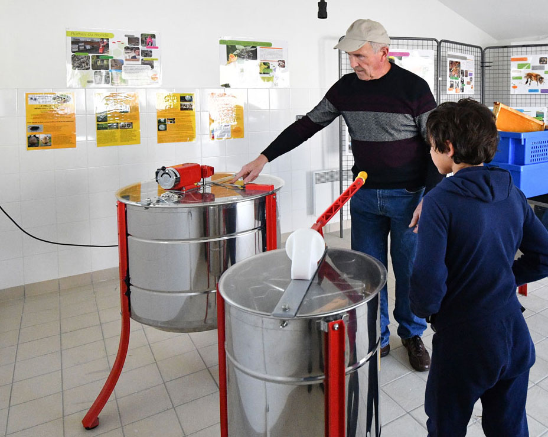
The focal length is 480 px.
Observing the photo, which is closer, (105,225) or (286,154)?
(105,225)

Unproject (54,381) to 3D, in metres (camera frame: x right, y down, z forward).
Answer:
(-0.96, 0.71, 2.12)

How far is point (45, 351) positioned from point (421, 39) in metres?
3.62

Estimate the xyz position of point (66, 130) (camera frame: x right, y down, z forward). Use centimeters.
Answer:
(-130, -55, 303)

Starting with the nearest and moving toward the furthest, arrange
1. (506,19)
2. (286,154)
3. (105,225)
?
(105,225) → (286,154) → (506,19)

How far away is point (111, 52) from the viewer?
311 cm

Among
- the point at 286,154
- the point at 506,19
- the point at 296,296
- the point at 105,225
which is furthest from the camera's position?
the point at 506,19

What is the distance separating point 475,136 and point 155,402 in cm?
157

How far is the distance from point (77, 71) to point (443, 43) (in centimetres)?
329

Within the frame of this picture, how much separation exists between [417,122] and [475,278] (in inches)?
37.5

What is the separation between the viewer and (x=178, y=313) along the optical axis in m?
1.73

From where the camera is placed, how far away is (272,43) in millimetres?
3738

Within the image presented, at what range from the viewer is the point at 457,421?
1.22 metres

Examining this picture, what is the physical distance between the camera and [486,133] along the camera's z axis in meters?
1.16

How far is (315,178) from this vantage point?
408 cm

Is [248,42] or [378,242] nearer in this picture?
[378,242]

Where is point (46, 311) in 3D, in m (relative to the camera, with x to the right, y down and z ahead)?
(-1.35, 0.55, 2.86)

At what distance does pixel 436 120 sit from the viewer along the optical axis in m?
1.21

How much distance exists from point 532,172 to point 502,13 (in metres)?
2.94

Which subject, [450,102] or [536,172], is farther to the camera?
[536,172]

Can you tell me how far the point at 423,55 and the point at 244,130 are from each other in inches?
70.1

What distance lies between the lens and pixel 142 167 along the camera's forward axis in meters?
3.31

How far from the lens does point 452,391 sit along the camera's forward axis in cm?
121
